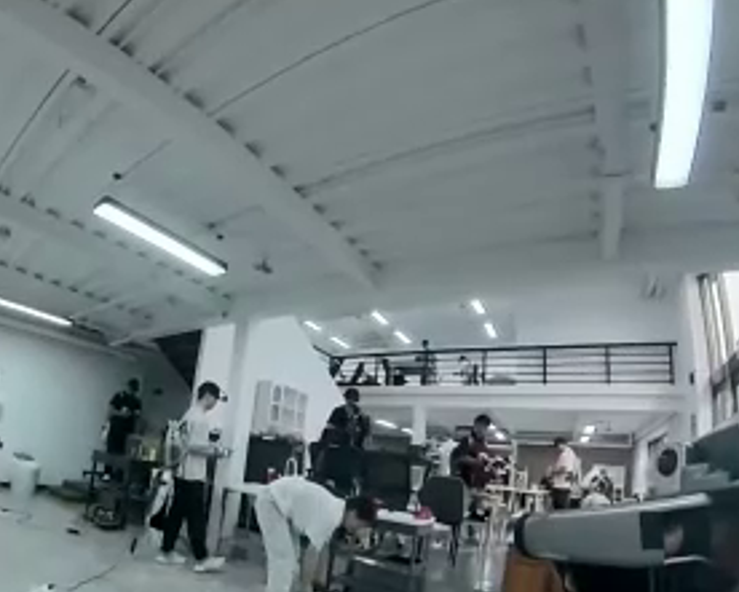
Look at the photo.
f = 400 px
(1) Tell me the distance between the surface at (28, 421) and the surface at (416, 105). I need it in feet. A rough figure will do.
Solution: 21
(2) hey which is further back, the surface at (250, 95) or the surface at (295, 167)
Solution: surface at (295, 167)
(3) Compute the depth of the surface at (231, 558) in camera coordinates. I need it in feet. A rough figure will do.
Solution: 12
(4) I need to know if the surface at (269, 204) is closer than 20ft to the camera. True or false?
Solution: True
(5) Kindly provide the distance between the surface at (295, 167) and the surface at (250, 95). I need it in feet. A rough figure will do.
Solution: 2
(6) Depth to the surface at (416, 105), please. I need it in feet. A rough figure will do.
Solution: 7
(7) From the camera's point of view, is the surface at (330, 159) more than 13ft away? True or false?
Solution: False
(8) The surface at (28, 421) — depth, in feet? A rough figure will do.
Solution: 14
